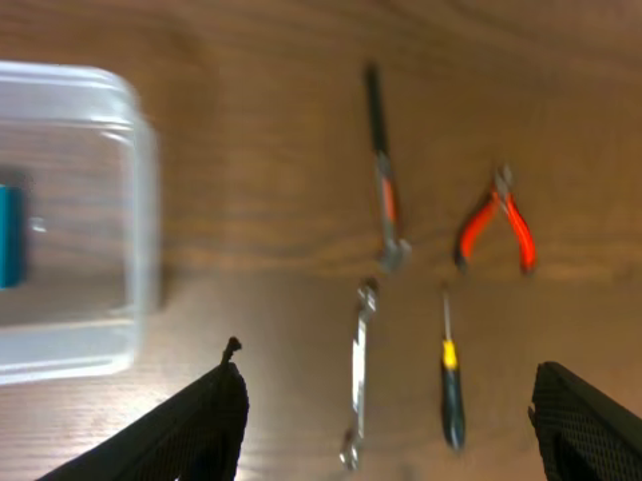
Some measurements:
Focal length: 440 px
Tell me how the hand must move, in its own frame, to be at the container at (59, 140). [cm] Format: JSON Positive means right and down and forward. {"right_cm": -26.0, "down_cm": -0.1, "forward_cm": 26.7}
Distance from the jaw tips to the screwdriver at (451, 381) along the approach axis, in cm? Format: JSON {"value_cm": 24.3}
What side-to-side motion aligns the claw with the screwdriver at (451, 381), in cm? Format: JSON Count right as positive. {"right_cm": 5.9}
